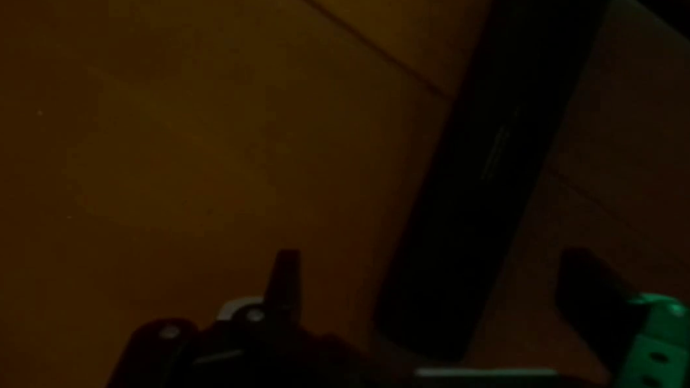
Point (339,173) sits 20.8 cm from the camera.
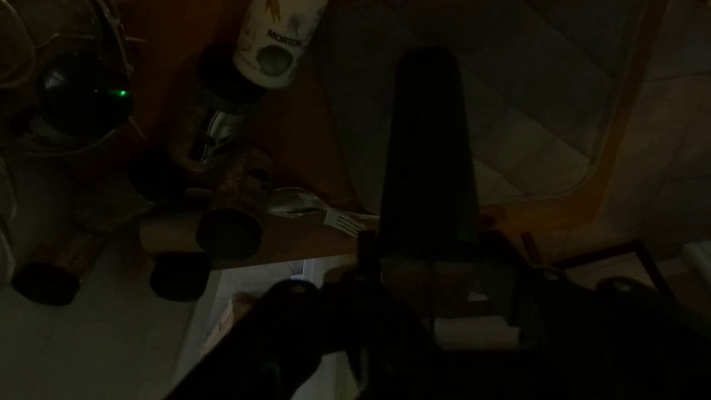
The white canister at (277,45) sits 23.8 cm from the camera.
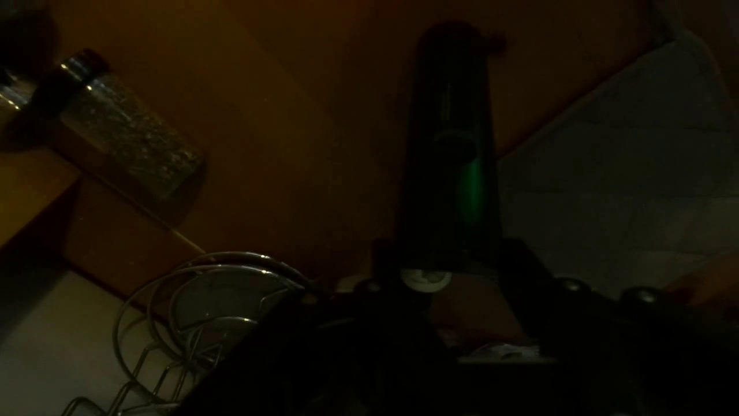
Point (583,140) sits 30.4 cm from the camera.
